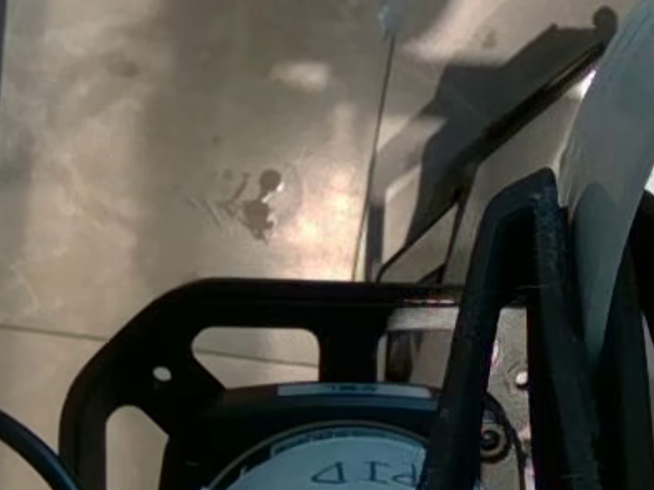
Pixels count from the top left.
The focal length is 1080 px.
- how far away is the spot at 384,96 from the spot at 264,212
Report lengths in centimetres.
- 16.7 cm
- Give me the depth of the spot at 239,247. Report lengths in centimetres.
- 110.0 cm
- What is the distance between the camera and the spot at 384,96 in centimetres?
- 105.5 cm
